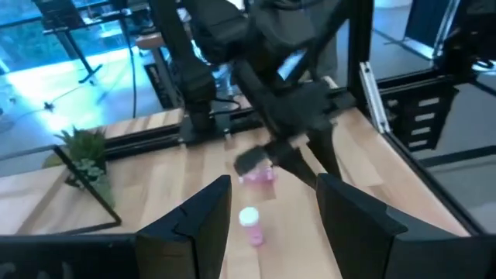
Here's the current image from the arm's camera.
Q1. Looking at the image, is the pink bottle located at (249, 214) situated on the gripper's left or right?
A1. left

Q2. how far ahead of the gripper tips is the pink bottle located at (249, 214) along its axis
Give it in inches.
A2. about 7.2 in

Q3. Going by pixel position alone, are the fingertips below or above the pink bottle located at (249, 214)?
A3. above

